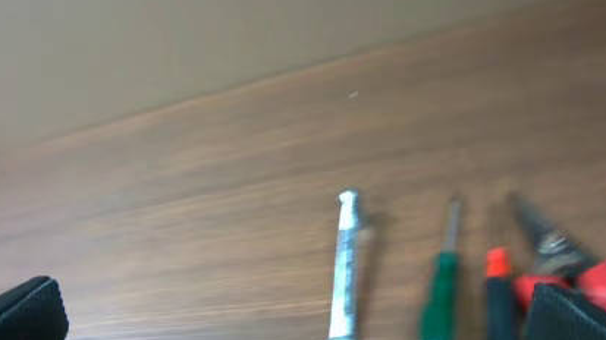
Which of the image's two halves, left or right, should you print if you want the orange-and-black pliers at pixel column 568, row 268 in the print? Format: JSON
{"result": "right"}
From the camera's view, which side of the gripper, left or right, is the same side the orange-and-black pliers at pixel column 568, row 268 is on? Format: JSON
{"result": "right"}
